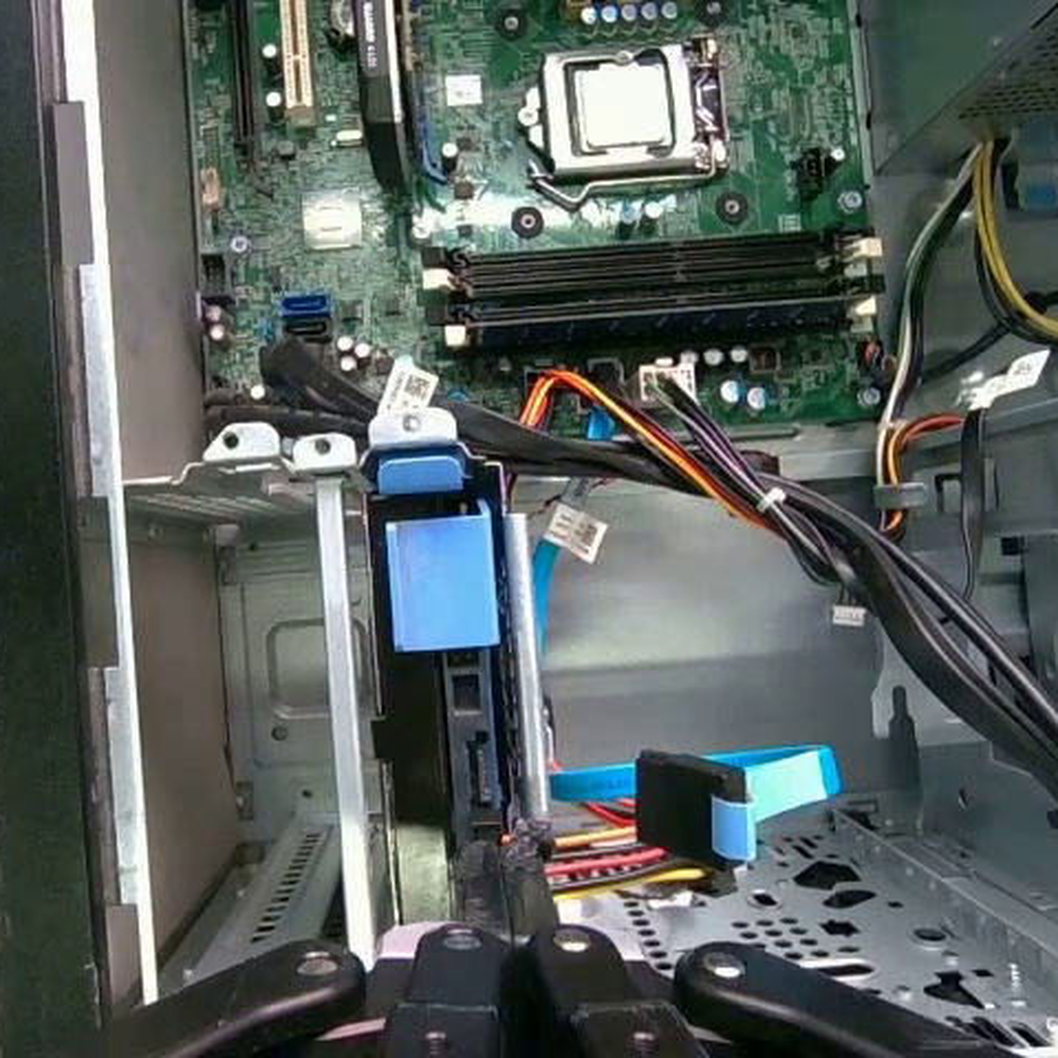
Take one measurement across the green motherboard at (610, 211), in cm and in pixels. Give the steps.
Actual size ≈ 24.3 cm
Edge pixels: (199, 211), (865, 211)
Size in pixels = 865 - 199 = 666 px
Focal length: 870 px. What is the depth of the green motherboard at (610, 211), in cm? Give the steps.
Depth = focal length * actual size / size in pixels = 870 * 24.3 / 666 = 31.7 cm
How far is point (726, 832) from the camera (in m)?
0.12
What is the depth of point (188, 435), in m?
0.28
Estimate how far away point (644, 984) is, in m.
0.11
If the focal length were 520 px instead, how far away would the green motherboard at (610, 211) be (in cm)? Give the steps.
Depth = focal length * actual size / size in pixels = 520 * 24.3 / 666 = 19.0 cm
